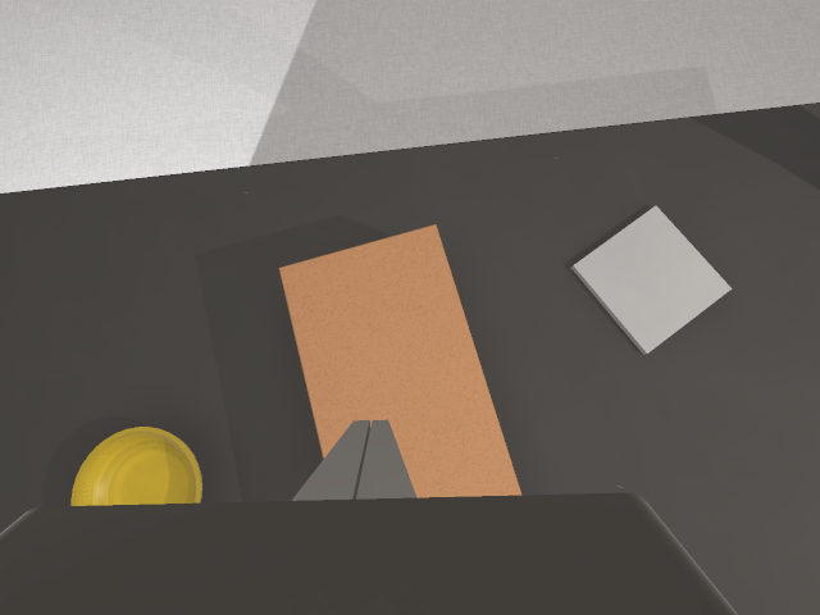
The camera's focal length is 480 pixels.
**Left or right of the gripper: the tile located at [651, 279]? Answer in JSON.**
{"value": "right"}

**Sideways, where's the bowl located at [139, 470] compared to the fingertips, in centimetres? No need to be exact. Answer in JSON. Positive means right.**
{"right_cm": -18}

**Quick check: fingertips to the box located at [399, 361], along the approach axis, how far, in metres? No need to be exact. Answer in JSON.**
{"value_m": 0.17}

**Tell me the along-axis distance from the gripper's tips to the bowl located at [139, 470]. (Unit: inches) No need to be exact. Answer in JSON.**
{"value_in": 8}

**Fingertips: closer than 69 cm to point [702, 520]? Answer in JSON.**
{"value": true}

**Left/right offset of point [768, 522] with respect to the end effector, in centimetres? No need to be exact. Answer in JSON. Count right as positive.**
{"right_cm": 26}

